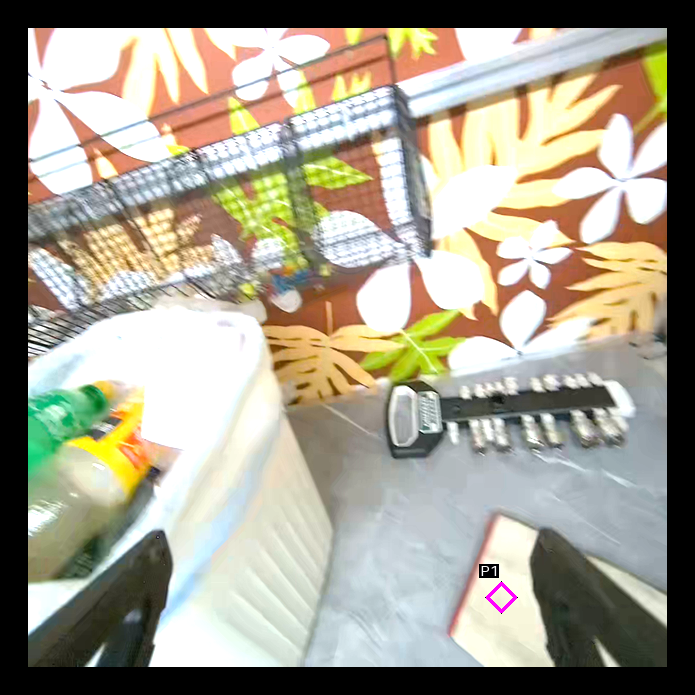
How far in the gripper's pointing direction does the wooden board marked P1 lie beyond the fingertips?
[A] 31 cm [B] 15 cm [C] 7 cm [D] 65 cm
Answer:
B
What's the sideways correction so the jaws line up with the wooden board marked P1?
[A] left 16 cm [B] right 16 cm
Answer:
B
